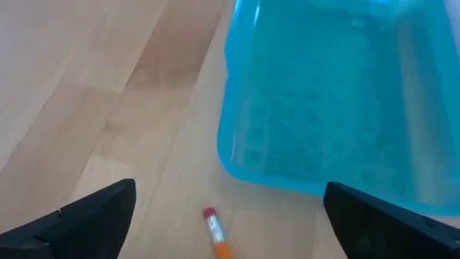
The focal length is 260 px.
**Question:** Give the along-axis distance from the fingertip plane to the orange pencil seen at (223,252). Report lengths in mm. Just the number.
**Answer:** 15

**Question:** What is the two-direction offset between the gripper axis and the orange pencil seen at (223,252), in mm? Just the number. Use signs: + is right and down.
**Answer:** (-1, +44)

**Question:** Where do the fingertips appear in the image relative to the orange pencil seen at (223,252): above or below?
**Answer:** above

